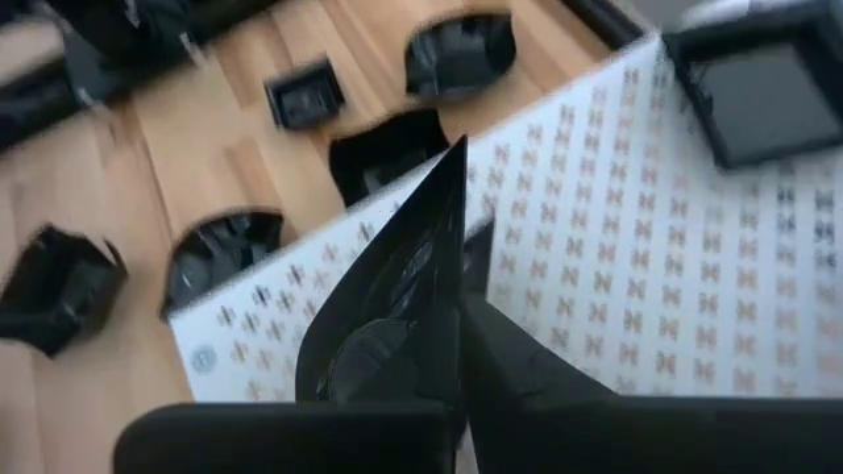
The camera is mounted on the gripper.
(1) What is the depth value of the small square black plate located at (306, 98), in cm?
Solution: 36.6cm
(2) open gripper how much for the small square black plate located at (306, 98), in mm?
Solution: 61mm
